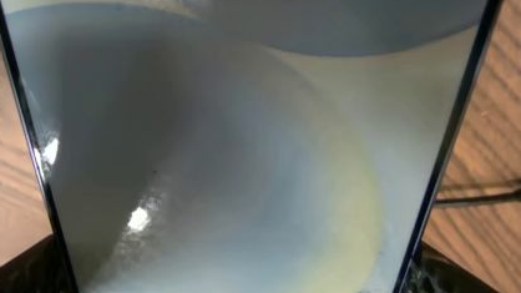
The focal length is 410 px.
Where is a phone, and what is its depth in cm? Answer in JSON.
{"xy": [243, 30], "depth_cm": 6.1}
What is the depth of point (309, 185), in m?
0.074
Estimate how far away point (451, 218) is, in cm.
22.9
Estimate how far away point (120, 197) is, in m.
0.076
